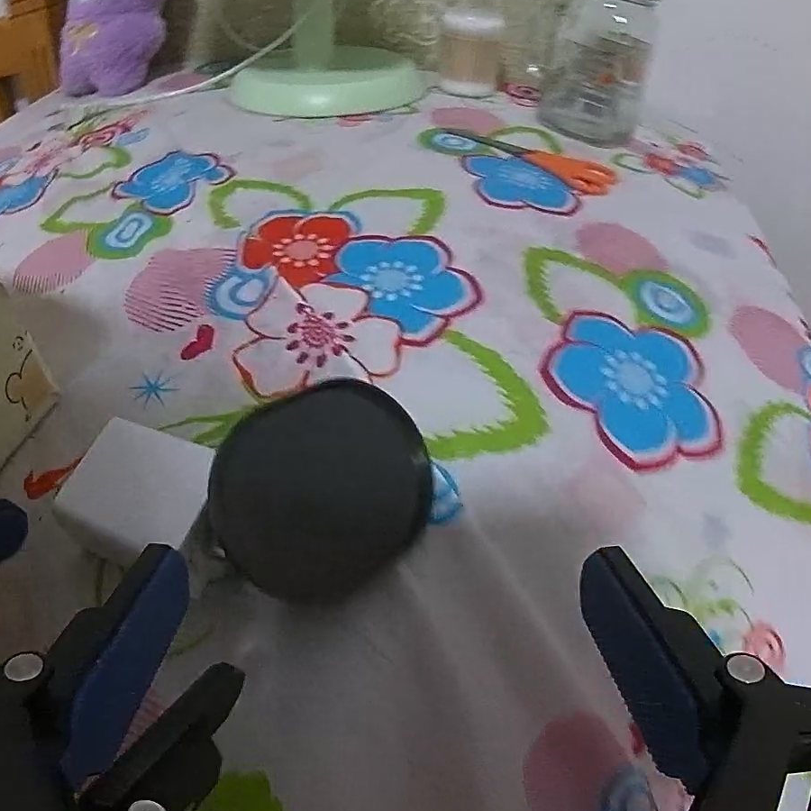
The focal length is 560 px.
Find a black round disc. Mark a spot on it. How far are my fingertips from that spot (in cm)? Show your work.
Where the fingertips would meet: at (387, 555), depth ≈ 12.9 cm
Black round disc: at (320, 491), depth ≈ 14.3 cm
Ahead = object depth − fingertip depth = 14.3 − 12.9 = 1.4 cm
Right of the fingertips ≈ -1.7 cm
Down from the fingertips ≈ -1.3 cm
Straight-line distance = √(ahead² + right² + down²) = √(1.4² + (-1.7)² + (-1.3)²) = 2.6 cm
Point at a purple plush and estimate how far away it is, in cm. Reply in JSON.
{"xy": [114, 31], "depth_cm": 41.1}
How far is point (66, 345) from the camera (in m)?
0.22
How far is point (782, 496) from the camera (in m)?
0.18
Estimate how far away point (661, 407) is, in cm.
20.4
